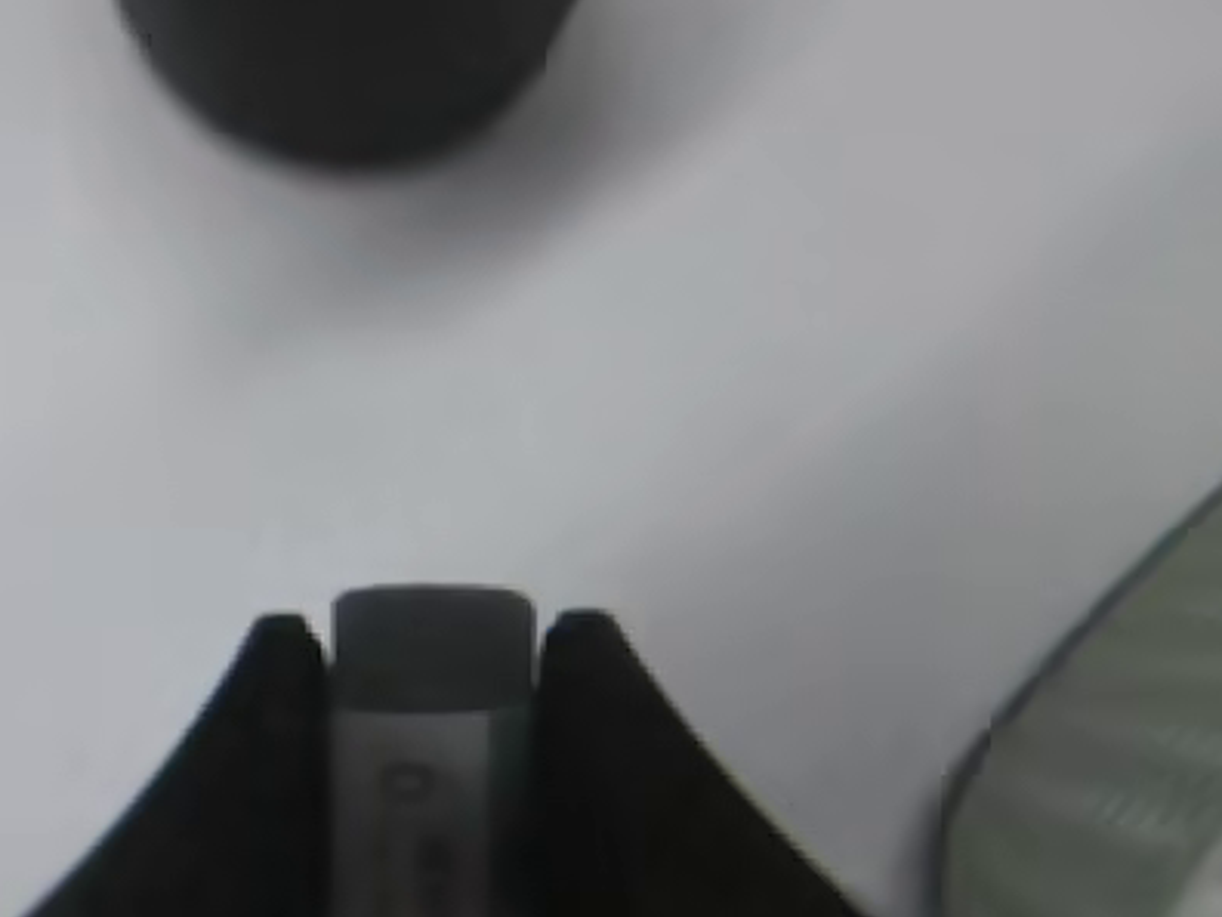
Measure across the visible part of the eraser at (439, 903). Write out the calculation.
Physical size ≈ 1.4 cm
Edges: (332, 902), (523, 904)
Size in the image = √((523 − 332)² + (904 − 902)²) = 191 px
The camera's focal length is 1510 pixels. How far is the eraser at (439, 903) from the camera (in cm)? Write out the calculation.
Distance from the camera = focal length × physical size / size in the image = 1510 × 1.4 / 191 = 11.1 cm
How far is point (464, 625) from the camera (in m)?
0.107
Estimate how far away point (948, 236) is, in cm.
23.7
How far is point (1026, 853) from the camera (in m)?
0.206
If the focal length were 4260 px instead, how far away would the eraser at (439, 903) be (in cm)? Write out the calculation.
Distance from the camera = focal length × physical size / size in the image = 4260 × 1.4 / 191 = 31.2 cm
